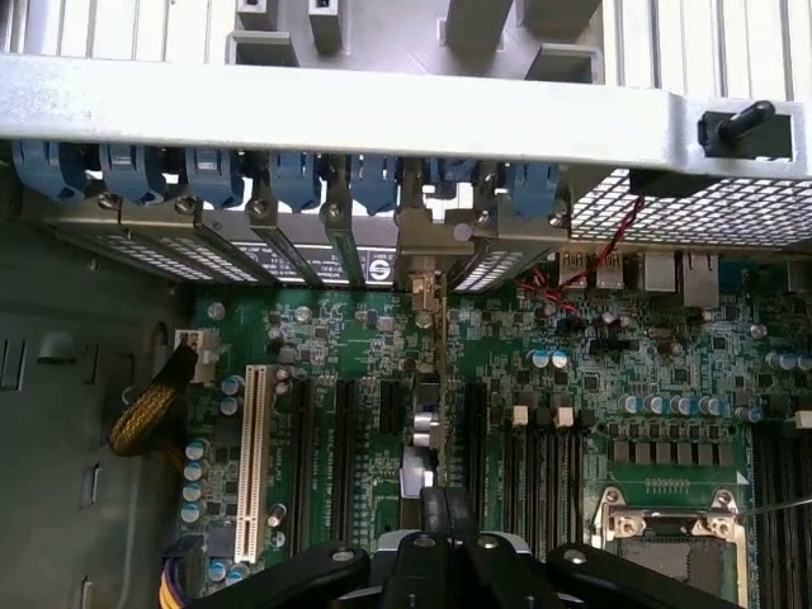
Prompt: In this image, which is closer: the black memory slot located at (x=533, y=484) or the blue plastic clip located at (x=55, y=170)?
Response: the blue plastic clip

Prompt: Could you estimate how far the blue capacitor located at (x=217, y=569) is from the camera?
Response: 8.8 inches

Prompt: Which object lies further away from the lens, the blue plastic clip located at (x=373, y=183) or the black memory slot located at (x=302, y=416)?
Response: the black memory slot

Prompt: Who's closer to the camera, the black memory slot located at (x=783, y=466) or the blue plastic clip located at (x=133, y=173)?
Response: the blue plastic clip

